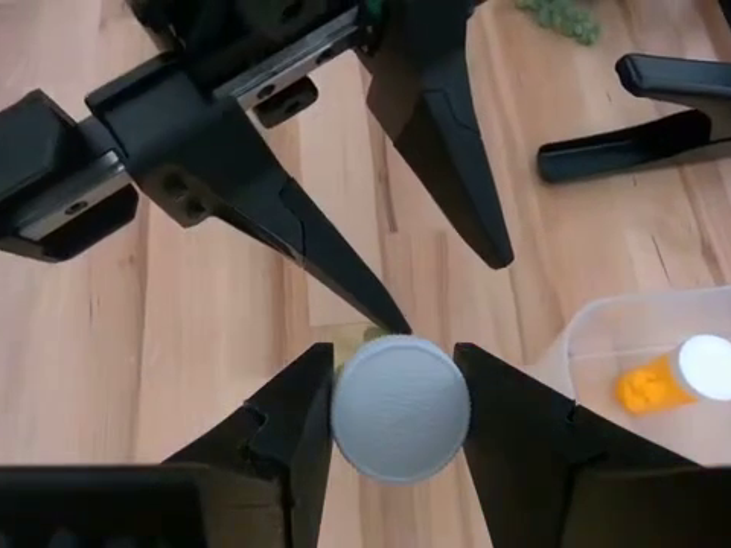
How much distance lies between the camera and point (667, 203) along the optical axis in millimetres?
292

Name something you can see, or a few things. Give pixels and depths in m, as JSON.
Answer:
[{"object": "held bottle", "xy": [398, 411], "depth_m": 0.086}]

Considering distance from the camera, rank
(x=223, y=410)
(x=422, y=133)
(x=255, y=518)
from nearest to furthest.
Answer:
(x=255, y=518), (x=422, y=133), (x=223, y=410)

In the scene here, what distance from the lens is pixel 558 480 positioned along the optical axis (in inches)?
2.50

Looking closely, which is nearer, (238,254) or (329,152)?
(238,254)

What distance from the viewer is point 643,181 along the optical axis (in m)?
0.30

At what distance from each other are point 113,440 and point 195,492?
253 mm

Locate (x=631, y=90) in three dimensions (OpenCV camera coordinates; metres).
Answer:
(0.120, -0.083, 0.224)

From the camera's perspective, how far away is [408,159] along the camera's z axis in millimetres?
162

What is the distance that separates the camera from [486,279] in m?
0.28

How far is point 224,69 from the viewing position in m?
0.12

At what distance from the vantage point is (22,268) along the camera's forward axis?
0.921 feet

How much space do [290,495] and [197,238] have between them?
247mm

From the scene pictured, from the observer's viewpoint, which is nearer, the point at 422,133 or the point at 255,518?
the point at 255,518

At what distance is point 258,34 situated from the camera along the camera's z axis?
0.12 m

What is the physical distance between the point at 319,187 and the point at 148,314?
121mm

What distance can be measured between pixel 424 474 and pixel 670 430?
0.722 ft

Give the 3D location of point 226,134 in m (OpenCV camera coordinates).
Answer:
(-0.032, -0.032, 0.112)
